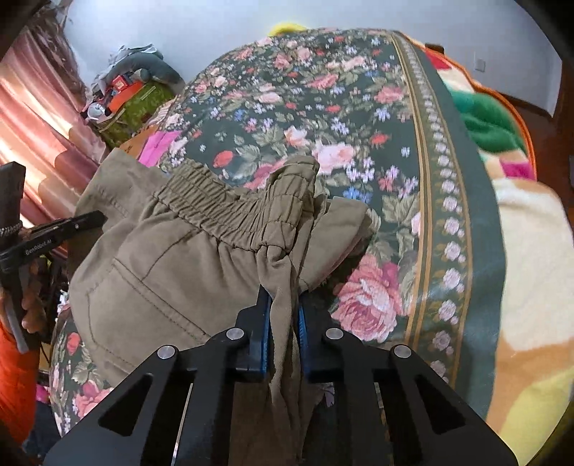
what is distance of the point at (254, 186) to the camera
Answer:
23.8cm.
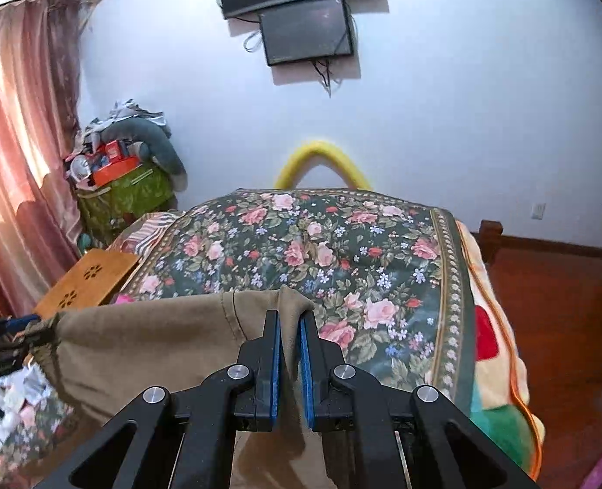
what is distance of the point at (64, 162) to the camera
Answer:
125.3cm.
